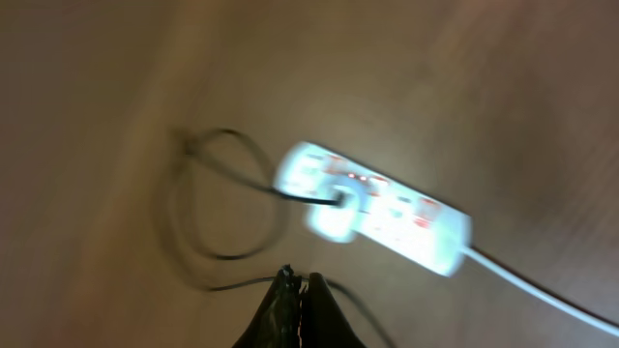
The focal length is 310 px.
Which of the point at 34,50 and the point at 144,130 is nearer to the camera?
the point at 144,130

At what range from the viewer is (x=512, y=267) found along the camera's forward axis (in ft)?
0.999

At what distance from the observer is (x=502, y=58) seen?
30.6 centimetres

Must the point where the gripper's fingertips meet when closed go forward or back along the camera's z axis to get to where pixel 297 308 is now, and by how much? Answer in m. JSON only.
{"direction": "back", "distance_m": 0.021}

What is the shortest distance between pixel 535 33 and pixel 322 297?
348 millimetres

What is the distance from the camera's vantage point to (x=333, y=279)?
365 millimetres

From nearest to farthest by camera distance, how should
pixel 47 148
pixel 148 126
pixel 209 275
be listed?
pixel 209 275 < pixel 148 126 < pixel 47 148

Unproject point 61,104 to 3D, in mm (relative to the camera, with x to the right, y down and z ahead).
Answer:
(-402, -111, 508)

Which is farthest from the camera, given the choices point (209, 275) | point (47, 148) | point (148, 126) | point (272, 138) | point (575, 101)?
point (47, 148)

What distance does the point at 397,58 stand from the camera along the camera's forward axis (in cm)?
33.9

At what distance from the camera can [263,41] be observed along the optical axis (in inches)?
15.44

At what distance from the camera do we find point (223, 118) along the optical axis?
412 millimetres

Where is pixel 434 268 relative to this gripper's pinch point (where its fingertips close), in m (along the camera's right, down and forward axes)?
(0.126, 0.060, 0.214)

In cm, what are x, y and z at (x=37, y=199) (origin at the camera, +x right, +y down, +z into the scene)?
(-42.6, 4.3, 49.1)

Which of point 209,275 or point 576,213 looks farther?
point 209,275

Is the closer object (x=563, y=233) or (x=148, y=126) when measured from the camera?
(x=563, y=233)

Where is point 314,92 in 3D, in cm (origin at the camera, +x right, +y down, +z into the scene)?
(0.9, -9.5, 37.1)

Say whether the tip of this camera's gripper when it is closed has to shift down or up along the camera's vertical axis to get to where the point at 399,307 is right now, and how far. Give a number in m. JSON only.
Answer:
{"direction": "down", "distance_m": 0.113}

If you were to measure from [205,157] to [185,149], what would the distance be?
35mm

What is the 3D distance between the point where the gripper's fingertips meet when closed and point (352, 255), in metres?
0.274

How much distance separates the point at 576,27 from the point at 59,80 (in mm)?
690

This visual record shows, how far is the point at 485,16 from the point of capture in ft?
1.018

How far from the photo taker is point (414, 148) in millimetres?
334

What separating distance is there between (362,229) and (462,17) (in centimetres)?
24.0

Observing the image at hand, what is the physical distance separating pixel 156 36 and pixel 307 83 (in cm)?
24.6

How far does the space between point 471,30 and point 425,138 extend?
0.117 m

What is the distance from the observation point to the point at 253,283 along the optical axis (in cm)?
40.0
